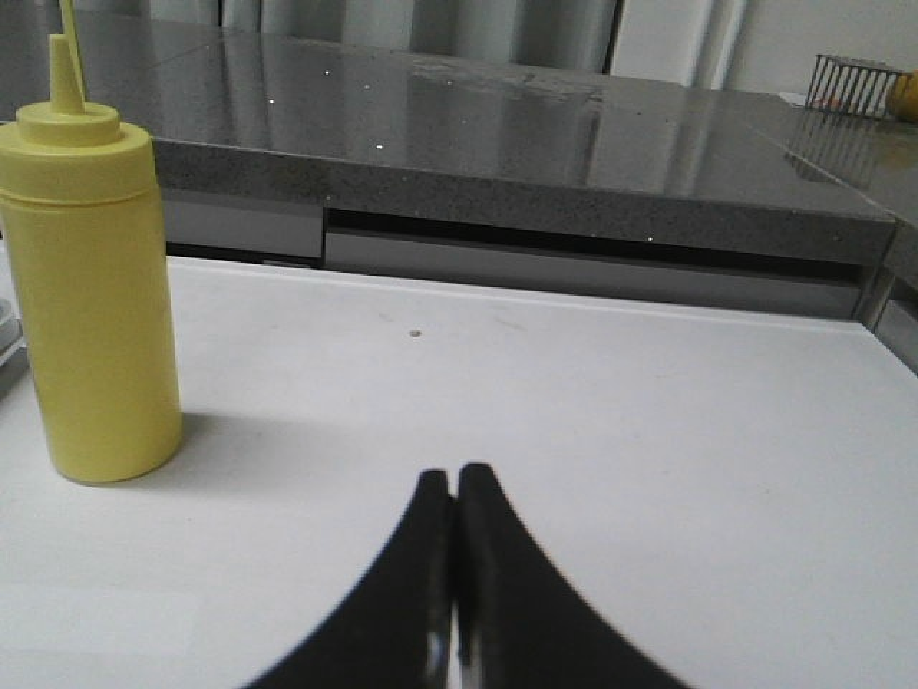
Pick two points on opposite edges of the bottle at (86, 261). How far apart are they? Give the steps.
Physical size ≈ 19.8 cm
Opposite edges: (58, 34), (114, 482)
Size in pixels = √((114 - 58)² + (482 - 34)²) = 451 px
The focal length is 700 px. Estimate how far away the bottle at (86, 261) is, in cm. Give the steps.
Distance = focal length · physical size / size in pixels = 700 · 19.8 / 451 = 30.7 cm
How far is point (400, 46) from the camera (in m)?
1.087
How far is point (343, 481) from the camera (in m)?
0.365
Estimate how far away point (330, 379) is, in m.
0.447
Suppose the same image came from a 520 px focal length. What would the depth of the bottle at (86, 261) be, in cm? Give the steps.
Distance = focal length · physical size / size in pixels = 520 · 19.8 / 451 = 22.8 cm
